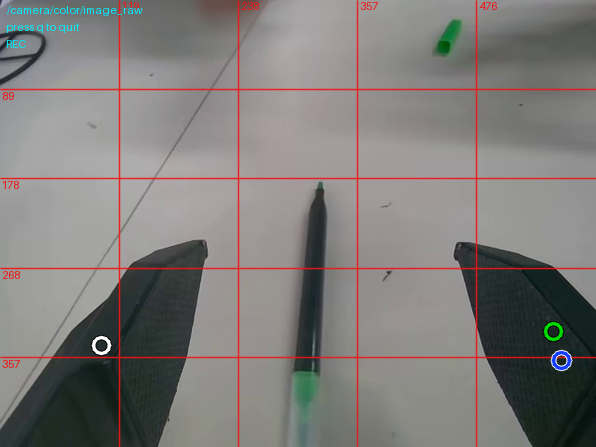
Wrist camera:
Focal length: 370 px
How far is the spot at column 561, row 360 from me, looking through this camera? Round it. 6 cm
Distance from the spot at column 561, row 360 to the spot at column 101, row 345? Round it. 8 cm
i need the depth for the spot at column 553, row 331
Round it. 7 cm
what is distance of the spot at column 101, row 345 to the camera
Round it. 6 cm
